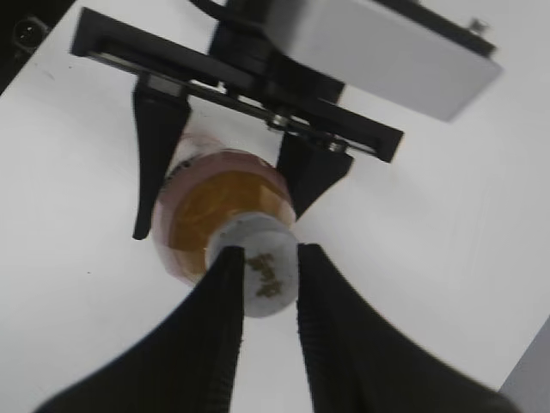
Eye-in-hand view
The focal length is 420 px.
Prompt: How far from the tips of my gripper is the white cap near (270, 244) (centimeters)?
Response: 1.0 centimeters

